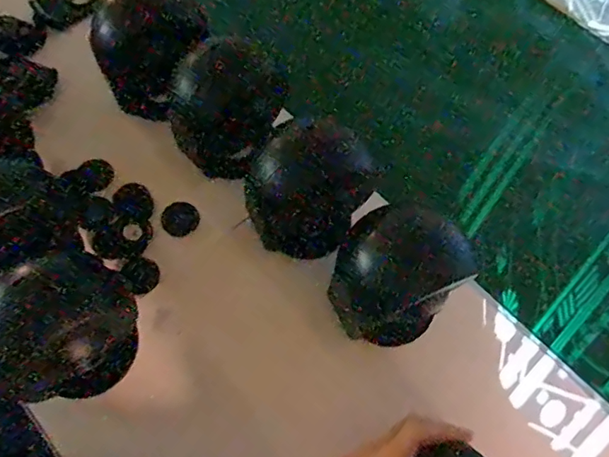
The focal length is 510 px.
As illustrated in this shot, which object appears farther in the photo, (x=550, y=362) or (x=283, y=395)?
(x=283, y=395)

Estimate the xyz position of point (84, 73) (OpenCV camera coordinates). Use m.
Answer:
(-0.266, -0.188, 0.619)

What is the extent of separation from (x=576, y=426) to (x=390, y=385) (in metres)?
0.17

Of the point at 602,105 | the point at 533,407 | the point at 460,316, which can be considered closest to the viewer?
the point at 533,407

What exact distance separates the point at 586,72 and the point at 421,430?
1.988 feet

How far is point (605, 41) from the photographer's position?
689 mm

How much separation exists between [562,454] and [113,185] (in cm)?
50.6

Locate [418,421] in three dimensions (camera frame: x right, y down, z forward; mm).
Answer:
(85, 144, 381)

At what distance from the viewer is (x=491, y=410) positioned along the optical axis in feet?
1.56

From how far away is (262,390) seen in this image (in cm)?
54.8

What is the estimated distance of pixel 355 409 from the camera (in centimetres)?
53.8

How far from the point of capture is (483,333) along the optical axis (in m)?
0.50

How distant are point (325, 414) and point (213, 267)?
0.20 m

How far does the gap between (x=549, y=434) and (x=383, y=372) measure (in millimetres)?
161

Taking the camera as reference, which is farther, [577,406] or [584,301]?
[584,301]

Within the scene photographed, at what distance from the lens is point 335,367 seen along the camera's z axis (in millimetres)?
550

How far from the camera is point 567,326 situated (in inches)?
19.99

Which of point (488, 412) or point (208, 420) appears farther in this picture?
point (208, 420)

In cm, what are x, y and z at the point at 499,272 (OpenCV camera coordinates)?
(20.1, 4.6, 52.9)

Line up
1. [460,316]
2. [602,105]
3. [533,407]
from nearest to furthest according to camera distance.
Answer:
[533,407], [460,316], [602,105]

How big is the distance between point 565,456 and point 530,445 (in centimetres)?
3.0

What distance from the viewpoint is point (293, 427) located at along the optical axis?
1.783 ft

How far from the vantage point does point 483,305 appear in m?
0.50
